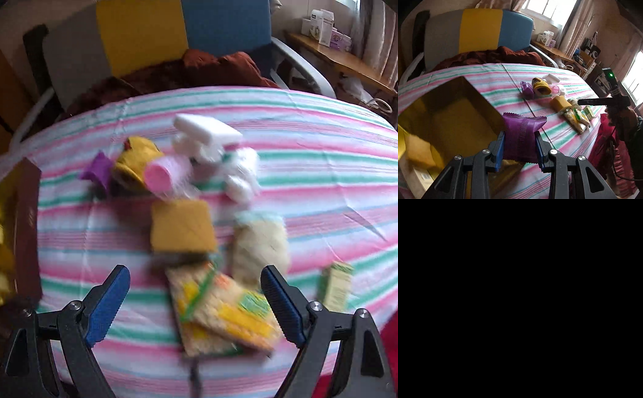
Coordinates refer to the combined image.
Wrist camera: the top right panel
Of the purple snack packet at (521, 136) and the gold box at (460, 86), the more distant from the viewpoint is the gold box.
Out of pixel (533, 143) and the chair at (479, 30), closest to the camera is pixel (533, 143).
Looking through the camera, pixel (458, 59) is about 478 mm away.
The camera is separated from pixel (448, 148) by 147 mm.
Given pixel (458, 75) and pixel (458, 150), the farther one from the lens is pixel (458, 75).
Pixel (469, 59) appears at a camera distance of 534 mm.
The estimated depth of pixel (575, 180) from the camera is 43 mm.
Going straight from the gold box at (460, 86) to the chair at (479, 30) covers 725 mm.
